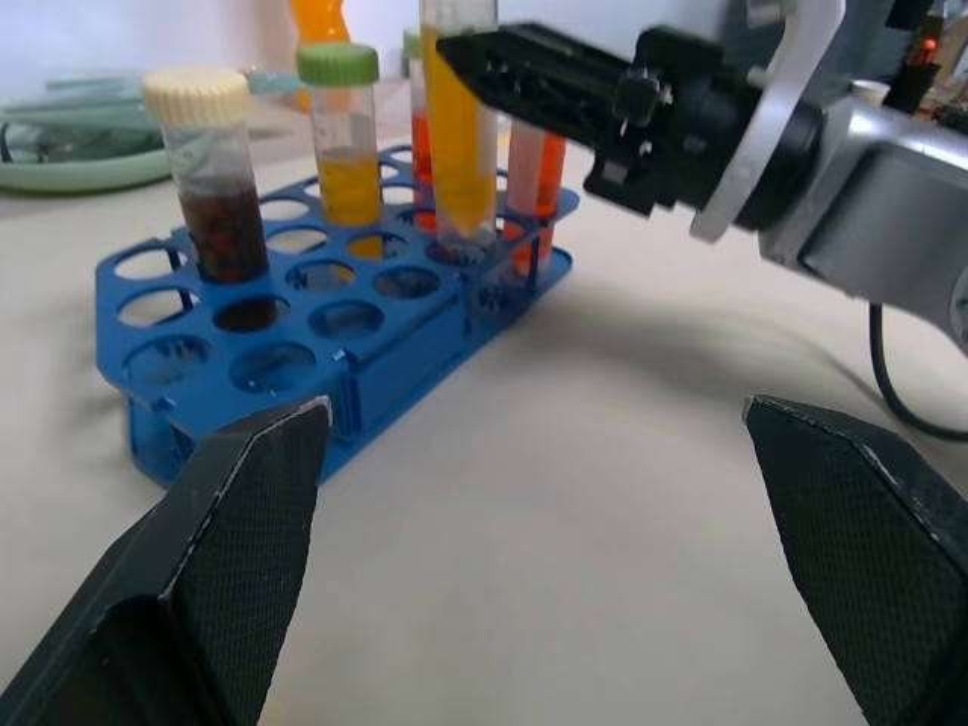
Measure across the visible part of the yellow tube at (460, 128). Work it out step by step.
Physical size ≈ 2.7 cm
Opposite edges: (428, 128), (496, 128)
Apparent size = 496 − 428 = 68 px
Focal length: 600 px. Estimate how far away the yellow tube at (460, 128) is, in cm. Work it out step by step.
Distance from the camera = focal length × physical size ÷ apparent size = 600 × 2.7 ÷ 68 = 23.8 cm
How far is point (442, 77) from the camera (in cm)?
22.0
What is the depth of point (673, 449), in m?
0.235
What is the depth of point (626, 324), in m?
0.312
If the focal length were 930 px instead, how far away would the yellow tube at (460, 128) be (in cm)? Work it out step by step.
Distance from the camera = focal length × physical size ÷ apparent size = 930 × 2.7 ÷ 68 = 36.9 cm
